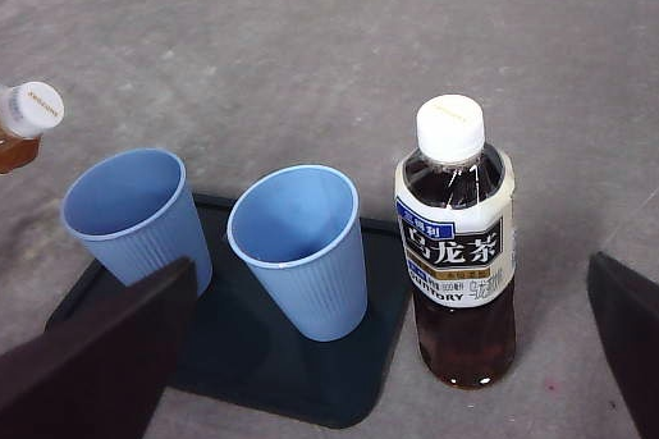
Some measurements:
Gripper needs to face the tray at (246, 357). What's the shift across and up/down? Left 10.3 cm, then down 22.1 cm.
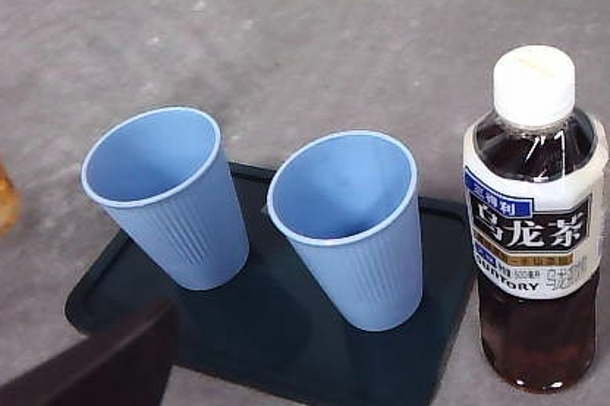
Gripper needs to face the cap. What's the shift across and up/down? Right 4.9 cm, then up 1.0 cm.
